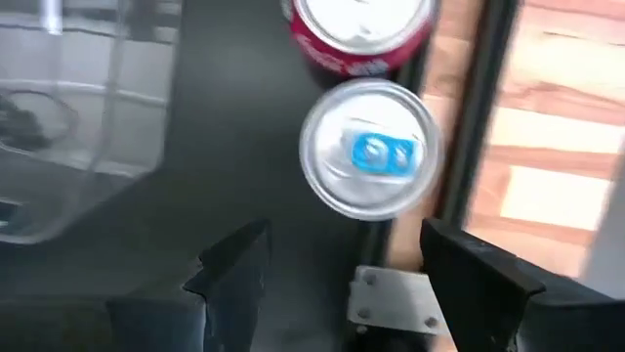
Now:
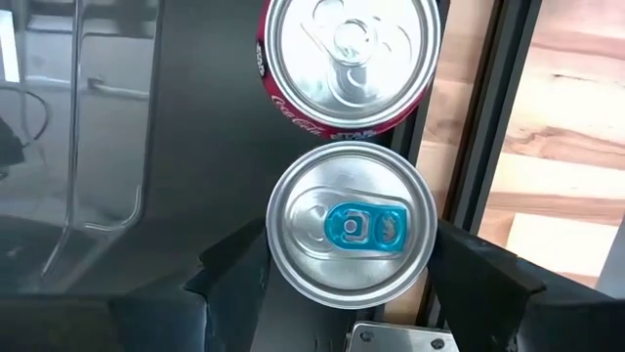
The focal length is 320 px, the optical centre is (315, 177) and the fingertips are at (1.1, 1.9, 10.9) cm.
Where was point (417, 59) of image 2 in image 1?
out of view
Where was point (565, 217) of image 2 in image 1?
[561, 171]
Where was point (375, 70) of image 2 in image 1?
out of view
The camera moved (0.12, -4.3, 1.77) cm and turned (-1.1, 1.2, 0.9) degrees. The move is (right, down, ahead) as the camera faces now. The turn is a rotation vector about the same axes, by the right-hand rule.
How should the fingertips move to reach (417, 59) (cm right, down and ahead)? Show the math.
In image 1: out of view, so can't triangulate
Estimated depth ≈ 9.7 cm
Right of the camera = (x - centre x) × depth / focal length = (417 - 315) × 9.7 / 320 = 3.1 cm
Down from the camera = (y - centre y) × depth / focal length = (59 - 177) × 9.7 / 320 = -3.6 cm
Offset = (right, down, depth) - fingertips = (3.1, -3.6, 9.7) - (1.1, 1.9, 10.9) = (2.0, -5.5, -1.2) cm
Between the fingers? no
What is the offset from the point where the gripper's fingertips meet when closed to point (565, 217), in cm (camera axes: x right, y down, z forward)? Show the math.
In image 1: (561, 171)
Lens distortion: small
Without the rotation = (561, 171) rotated by (1.1, -1.2, -0.9) degrees = (550, 161)
Disparity in y = 161 - 217 = -56 px
Pixels from centre = 161 - 177 = -16 px
Depth = (focal length × move down - pixels from centre × move ahead) / disparity = (320 × (-4.3) - (-16) × 1.77) / (-56) = (-1376 - (-28.32)) / (-56) = -1347.68 / (-56) = 24.1 cm
Right of the camera ≈ 19.1 cm
Down from the camera ≈ 3.0 cm
Offset = (right, down, depth) - fingertips = (19.1, 3.0, 24.1) - (1.1, 1.9, 10.9) = (18.0, 1.1, 13.2) cm
Between the fingers? no
